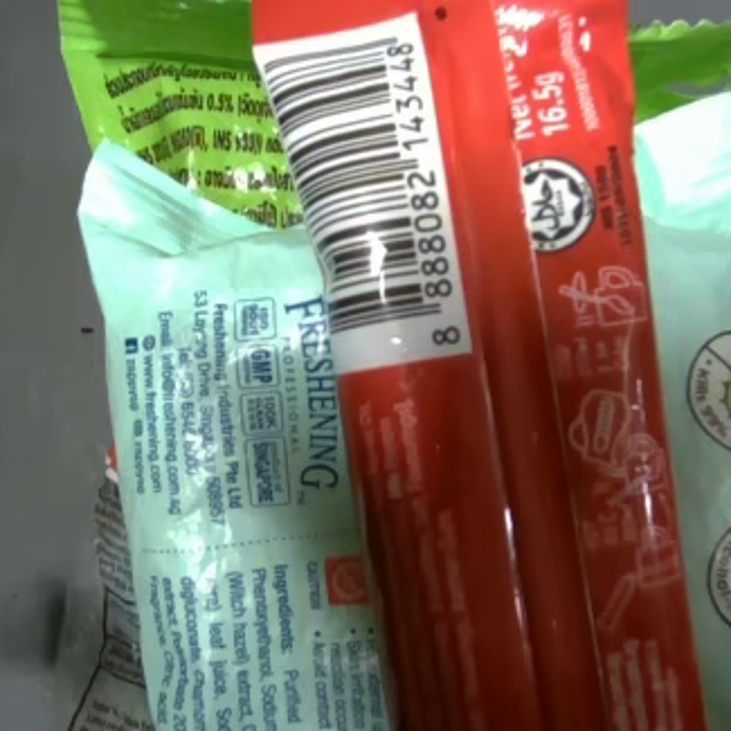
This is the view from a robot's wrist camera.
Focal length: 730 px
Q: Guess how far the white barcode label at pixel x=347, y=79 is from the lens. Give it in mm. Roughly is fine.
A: about 75mm
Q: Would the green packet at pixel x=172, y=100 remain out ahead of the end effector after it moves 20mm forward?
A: yes
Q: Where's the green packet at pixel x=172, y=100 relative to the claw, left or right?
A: left
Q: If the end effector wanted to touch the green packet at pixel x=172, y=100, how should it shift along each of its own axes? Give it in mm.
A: 21mm to the left / 66mm up / 43mm forward
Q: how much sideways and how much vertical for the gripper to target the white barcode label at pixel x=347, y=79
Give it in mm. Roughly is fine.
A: 3mm to the right / 69mm up
